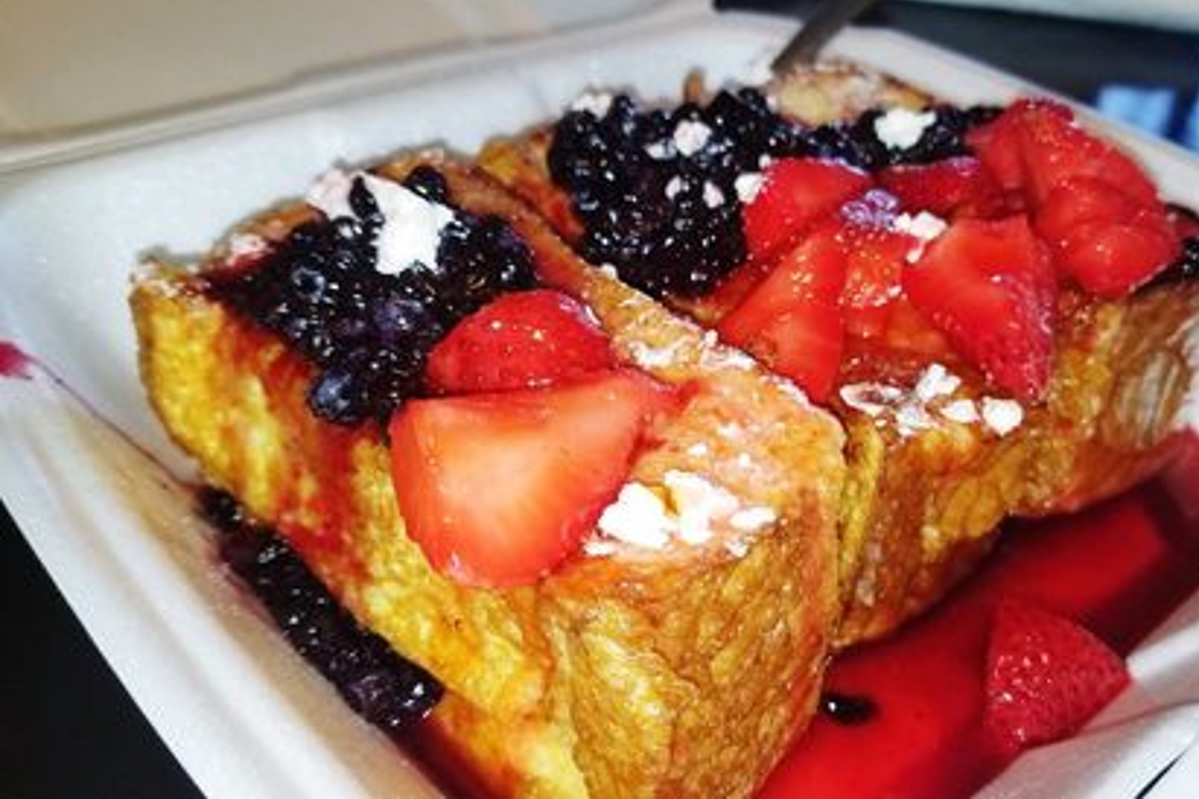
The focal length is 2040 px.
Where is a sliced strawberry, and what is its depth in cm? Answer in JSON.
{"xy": [517, 470], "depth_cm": 25.5}
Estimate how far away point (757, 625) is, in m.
0.268
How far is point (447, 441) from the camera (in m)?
0.257
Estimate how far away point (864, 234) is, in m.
0.310
